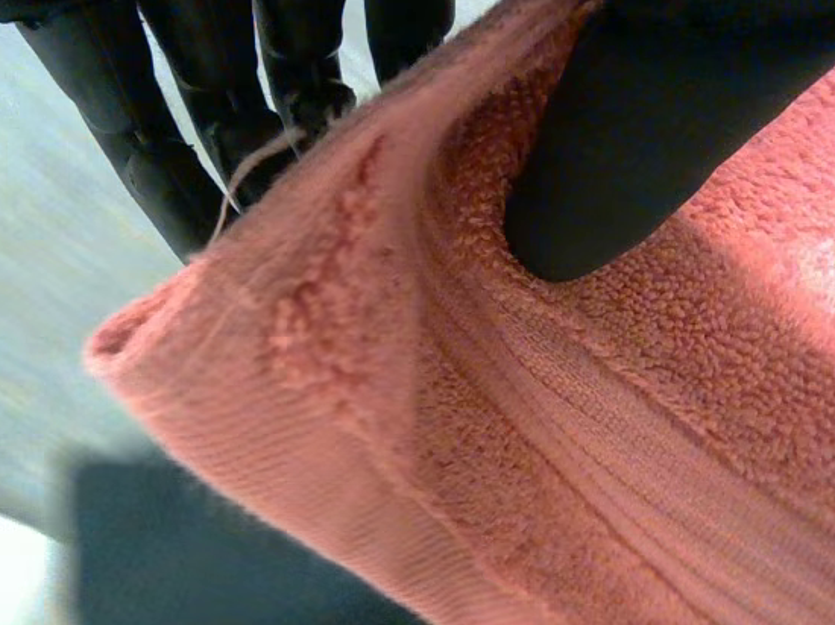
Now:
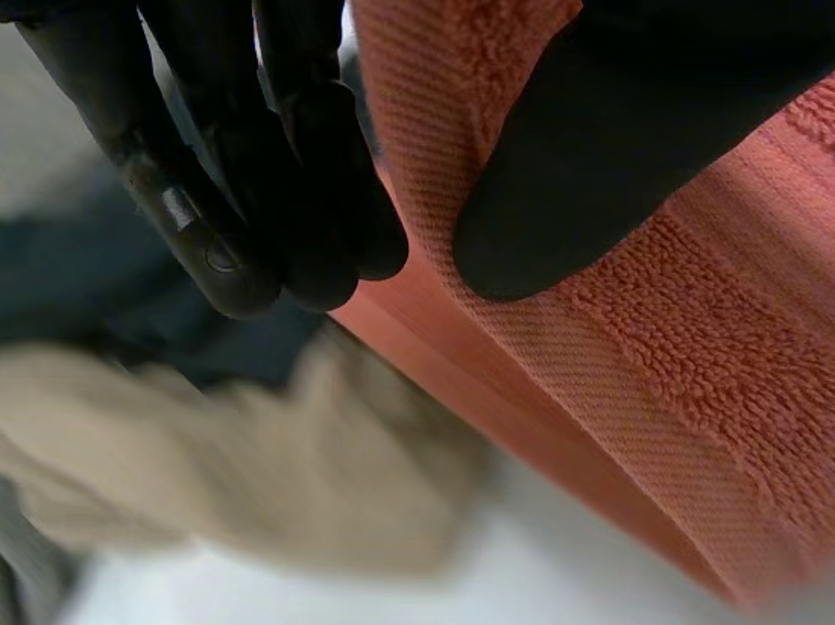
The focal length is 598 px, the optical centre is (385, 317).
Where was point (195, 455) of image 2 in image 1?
out of view
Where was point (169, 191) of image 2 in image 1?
moved
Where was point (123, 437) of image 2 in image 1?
out of view
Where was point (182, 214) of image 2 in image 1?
moved
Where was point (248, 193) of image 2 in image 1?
moved
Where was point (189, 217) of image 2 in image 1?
moved
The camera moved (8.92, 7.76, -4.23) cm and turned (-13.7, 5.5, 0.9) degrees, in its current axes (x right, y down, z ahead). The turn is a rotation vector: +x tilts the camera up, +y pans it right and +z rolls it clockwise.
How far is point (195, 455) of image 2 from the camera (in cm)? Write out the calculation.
In image 1: out of view, so can't triangulate
Depth by eye ≈ 25.6 cm
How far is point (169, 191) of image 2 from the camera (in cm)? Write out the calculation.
In image 1: it moved, so can't triangulate
Depth by eye ≈ 11.0 cm
